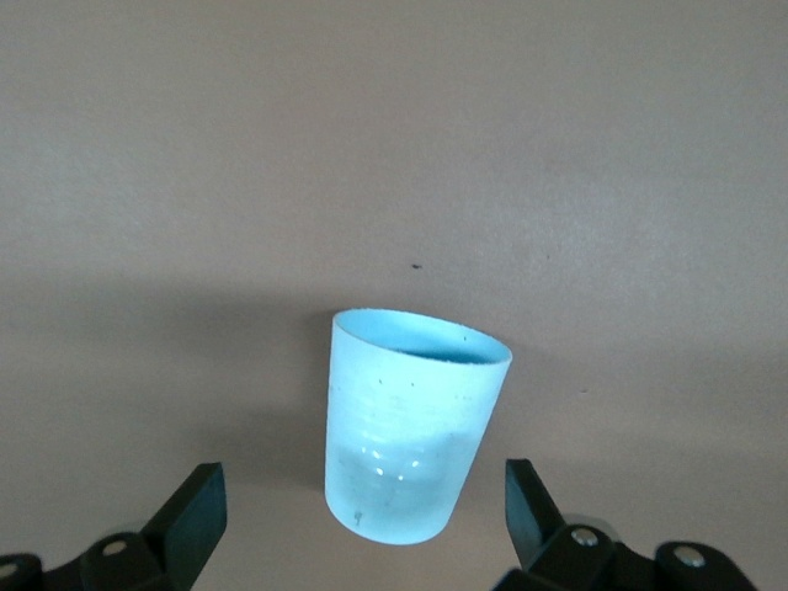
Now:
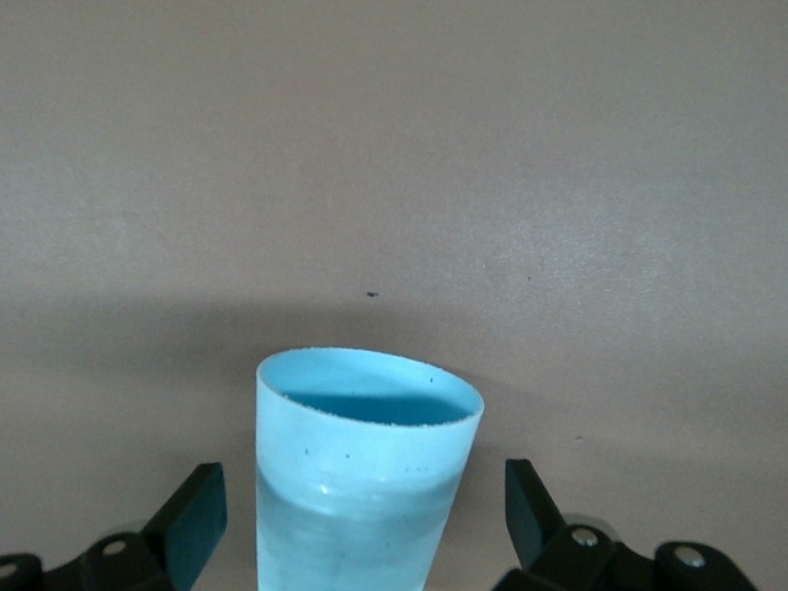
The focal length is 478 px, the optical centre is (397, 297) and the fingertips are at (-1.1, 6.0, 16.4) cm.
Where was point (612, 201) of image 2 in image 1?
[621, 194]
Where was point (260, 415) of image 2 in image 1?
[337, 355]
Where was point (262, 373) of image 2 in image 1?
[338, 323]
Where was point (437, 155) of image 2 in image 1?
[475, 151]
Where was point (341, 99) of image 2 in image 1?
[393, 98]
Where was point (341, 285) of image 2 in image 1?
[391, 258]
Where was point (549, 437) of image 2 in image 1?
[560, 389]
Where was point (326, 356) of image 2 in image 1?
[379, 317]
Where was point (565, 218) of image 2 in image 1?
[580, 207]
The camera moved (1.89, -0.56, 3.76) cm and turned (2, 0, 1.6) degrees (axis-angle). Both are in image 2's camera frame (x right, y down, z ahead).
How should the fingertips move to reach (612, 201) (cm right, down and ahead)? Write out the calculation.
In image 1: (621, 194)
Lens distortion: small
Corrected for the turn = (621, 194) rotated by (-2, 0, -1.6) degrees = (617, 205)
Disparity in x = 617 - 612 = 5 px, too small to triangulate
Depth by eye: about 19.2 cm
Right of the camera = (x - centre x) * depth / focal length = (612 - 397) * 19.2 / 478 = 8.6 cm
Down from the camera = (y - centre y) * depth / focal length = (201 - 297) * 19.2 / 478 = -3.9 cm
Offset = (right, down, depth) - fingertips = (8.6, -3.9, 19.2) - (-1.1, 6.0, 16.4) = (9.7, -9.9, 2.8) cm
Is that point where the fingertips would close? no
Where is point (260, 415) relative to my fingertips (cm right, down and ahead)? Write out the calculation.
In image 1: (337, 355)
Lens distortion: small
Corrected for the turn = (337, 355) rotated by (-2, 0, -1.6) degrees = (339, 374)
Disparity in x = 339 - 260 = 79 px
Pixels from centre = 339 - 397 = -58 px
Depth = (focal length * move right - pixels from centre * move ahead) / disparity = (478 * 1.89 - (-58) * 3.76) / 79 = (903.42 - (-218.08)) / 79 = 1121.5 / 79 = 14.2 cm
Right of the camera = (x - centre x) * depth / focal length = (260 - 397) * 14.2 / 478 = -4.1 cm
Down from the camera = (y - centre y) * depth / focal length = (415 - 297) * 14.2 / 478 = 3.5 cm
Offset = (right, down, depth) - fingertips = (-4.1, 3.5, 14.2) - (-1.1, 6.0, 16.4) = (-3.0, -2.5, -2.2) cm
Is that point where the fingertips would close? no
